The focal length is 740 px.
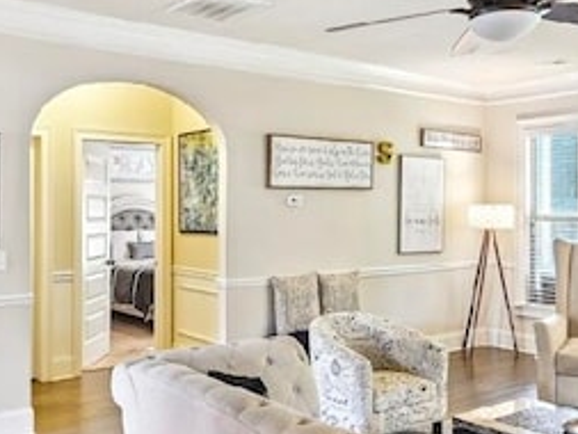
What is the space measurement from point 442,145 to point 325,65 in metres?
1.67

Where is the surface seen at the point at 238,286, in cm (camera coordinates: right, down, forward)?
(-39, 54, 571)

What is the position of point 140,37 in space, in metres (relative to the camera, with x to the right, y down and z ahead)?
(-1.01, -1.22, 5.02)

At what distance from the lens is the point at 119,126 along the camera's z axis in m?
6.49

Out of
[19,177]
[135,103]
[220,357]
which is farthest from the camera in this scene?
[135,103]

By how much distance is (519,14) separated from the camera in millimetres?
3268

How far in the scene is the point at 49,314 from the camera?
608 cm

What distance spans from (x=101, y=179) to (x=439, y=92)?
3.30 metres

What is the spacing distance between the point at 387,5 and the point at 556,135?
129 inches

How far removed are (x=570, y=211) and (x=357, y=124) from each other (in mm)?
2254

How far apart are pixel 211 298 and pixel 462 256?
107 inches

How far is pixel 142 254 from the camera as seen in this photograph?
35.2ft

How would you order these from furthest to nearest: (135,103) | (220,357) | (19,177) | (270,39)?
(135,103) → (270,39) → (19,177) → (220,357)

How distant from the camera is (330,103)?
6262 mm

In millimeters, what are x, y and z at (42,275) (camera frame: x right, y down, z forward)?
(-2035, 480, 6059)

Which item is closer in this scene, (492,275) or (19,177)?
(19,177)

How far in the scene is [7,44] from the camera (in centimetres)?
452

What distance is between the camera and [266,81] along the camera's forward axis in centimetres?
583

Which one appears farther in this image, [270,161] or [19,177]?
[270,161]

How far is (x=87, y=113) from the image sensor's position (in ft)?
20.5

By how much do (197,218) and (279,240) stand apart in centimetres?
93

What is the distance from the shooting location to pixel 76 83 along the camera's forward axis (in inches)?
190
